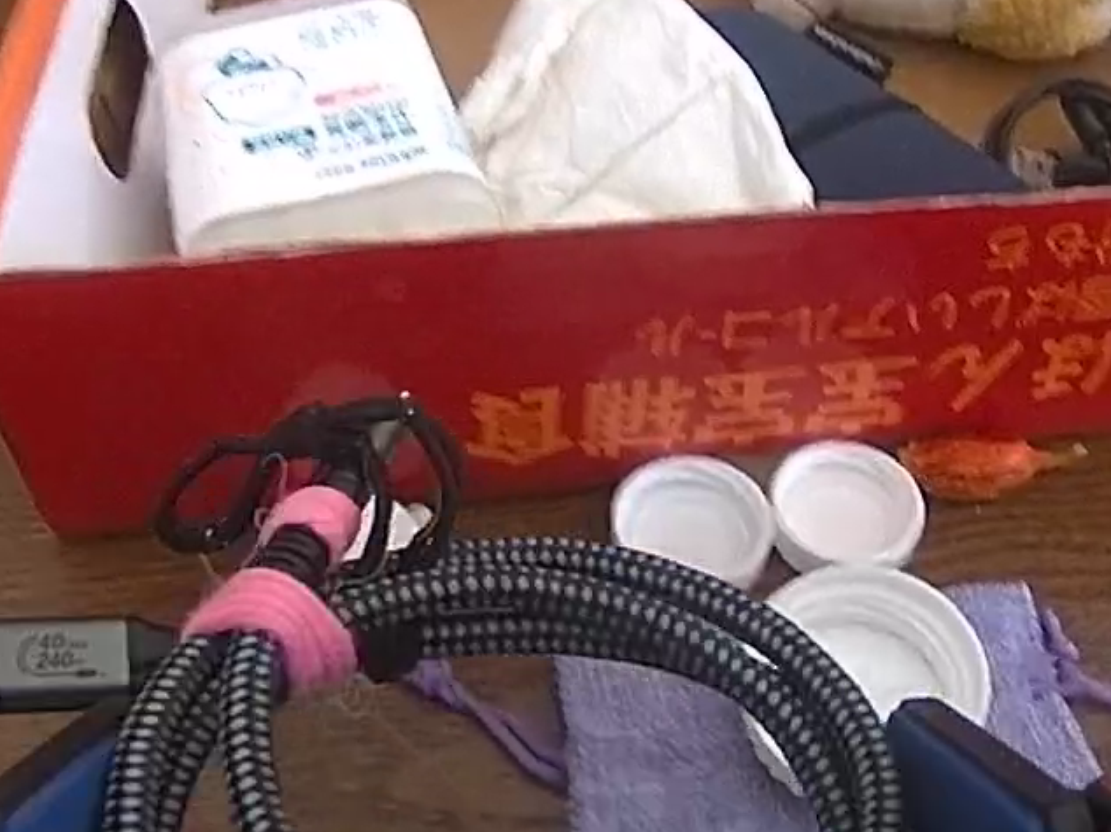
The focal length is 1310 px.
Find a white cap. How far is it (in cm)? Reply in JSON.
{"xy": [696, 512], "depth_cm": 24.6}
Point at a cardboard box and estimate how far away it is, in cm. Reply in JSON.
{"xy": [1047, 314], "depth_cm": 23.3}
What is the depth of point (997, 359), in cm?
24.2
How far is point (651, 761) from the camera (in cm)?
21.0
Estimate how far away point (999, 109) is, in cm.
33.9
